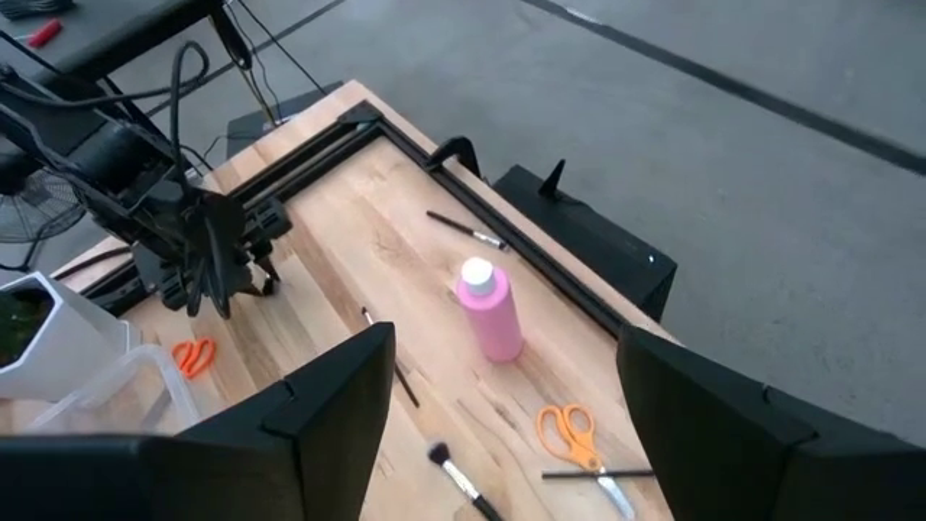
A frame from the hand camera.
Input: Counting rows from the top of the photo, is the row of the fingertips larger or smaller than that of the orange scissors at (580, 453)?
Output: The row number is smaller for the fingertips.
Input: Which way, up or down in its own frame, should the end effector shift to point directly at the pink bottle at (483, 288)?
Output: Shift down.
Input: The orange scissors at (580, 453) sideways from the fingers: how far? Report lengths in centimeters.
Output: Approximately 10.5 cm right.
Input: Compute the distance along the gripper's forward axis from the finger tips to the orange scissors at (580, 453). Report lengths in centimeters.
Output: Roughly 27.2 cm ahead of the tips.
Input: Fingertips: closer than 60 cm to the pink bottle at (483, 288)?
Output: yes
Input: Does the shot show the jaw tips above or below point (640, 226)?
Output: In the shot, the jaw tips are below point (640, 226).
